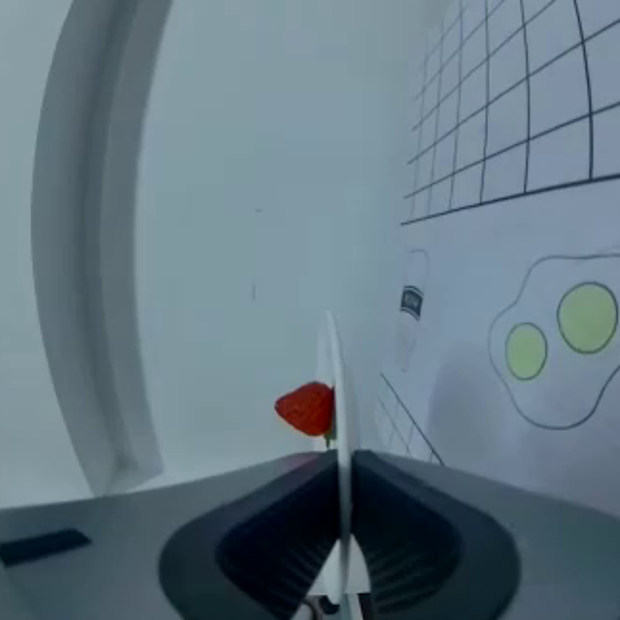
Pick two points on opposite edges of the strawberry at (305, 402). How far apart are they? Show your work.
Physical span ≈ 2.8 cm
Endpoints: (302, 432), (307, 384)
Apparent span = √((307 − 302)² + (432 − 384)²) = 48 px
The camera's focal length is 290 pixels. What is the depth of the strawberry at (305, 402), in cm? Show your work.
Depth = focal length × physical span ÷ apparent span = 290 × 2.8 ÷ 48 = 16.9 cm
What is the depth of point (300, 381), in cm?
70.2
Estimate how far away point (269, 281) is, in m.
0.626
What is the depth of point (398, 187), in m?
0.609
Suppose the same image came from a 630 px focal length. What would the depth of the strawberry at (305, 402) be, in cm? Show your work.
Depth = focal length × physical span ÷ apparent span = 630 × 2.8 ÷ 48 = 36.8 cm
